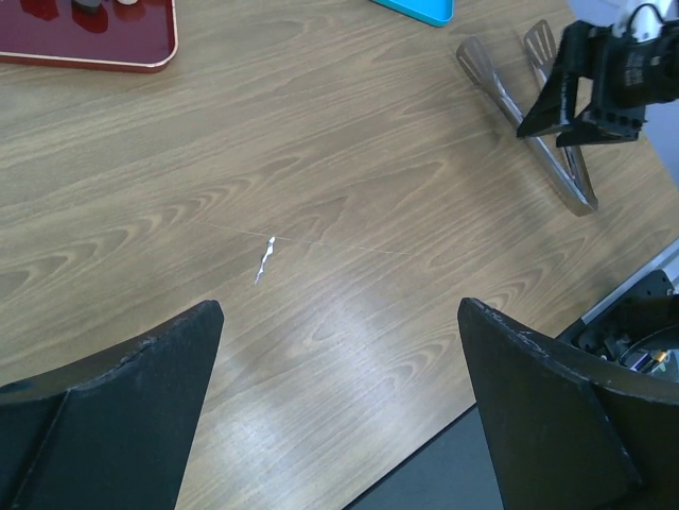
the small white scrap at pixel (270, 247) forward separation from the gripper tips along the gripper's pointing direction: 0.175 m
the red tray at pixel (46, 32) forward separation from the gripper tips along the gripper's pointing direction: 0.307 m
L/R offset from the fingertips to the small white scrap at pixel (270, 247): left 0.066 m
